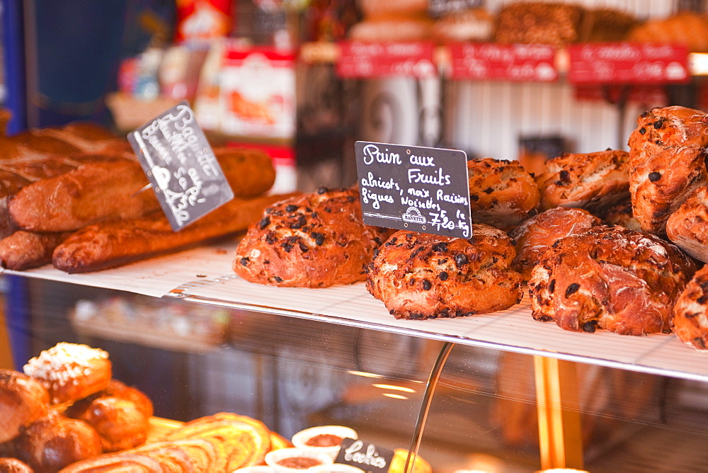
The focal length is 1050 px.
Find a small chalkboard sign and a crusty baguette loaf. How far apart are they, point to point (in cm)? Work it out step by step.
Small chalkboard sign: pixel (180, 165), depth ≈ 109.5 cm
Crusty baguette loaf: pixel (119, 190), depth ≈ 115.3 cm
Gap across the image ≈ 8.0 cm
Depth gap = 115.3 − 109.5 = 5.8 cm
Distance = √(gap across the image² + depth gap²) = √(8.0² + 5.8²) = 9.9 cm
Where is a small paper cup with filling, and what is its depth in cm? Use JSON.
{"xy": [323, 439], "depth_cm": 97.7}
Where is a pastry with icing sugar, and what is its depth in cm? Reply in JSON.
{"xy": [71, 371], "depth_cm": 109.5}
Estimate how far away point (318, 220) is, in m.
1.030
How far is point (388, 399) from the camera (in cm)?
94.7
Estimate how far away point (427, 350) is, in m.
0.954
